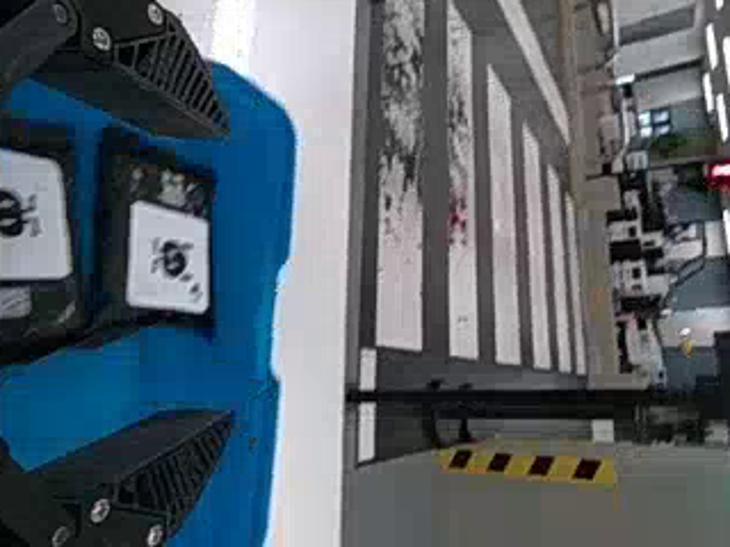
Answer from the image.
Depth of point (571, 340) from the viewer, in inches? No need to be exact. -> Its depth is about 196 inches.
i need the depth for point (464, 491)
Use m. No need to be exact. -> Depth: 2.19 meters.
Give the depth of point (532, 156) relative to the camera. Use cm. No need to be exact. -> It's 435 centimeters away.
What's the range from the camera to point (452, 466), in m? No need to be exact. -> Roughly 2.24 meters.
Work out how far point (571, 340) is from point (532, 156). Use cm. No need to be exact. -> Close to 198 centimeters.
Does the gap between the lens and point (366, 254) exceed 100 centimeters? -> Yes.
